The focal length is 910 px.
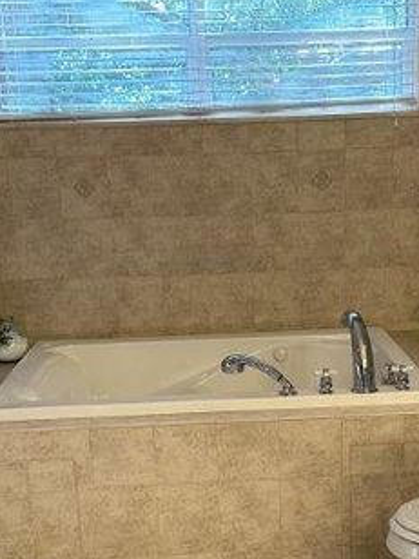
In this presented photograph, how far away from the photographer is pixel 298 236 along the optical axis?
3895mm

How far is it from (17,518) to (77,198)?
150 cm

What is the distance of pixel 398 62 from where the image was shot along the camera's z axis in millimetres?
3862

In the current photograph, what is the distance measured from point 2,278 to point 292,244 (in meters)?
1.23

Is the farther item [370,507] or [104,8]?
[104,8]

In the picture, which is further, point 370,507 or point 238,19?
point 238,19

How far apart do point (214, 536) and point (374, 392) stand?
684mm

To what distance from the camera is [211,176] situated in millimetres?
3855

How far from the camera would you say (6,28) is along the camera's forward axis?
12.5ft

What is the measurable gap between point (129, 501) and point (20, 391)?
1.91 feet

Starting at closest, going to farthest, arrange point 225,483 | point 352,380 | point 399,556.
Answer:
point 399,556 → point 225,483 → point 352,380

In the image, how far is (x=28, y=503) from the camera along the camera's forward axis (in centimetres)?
280

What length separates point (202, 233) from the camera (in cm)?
388

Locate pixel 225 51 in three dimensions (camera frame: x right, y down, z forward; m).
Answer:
(0.07, -0.91, 3.84)

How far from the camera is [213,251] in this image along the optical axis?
3.90 m

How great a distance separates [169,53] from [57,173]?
663 millimetres

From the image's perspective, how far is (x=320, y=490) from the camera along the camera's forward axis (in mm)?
2808

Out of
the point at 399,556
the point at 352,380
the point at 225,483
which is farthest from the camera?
the point at 352,380

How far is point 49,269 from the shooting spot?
3892 mm

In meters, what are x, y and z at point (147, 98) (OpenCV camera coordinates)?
(-0.25, -0.72, 3.84)

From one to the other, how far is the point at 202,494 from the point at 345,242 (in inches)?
59.0

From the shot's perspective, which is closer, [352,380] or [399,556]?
[399,556]

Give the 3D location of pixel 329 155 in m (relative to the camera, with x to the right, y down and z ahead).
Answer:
(0.50, -0.51, 3.86)
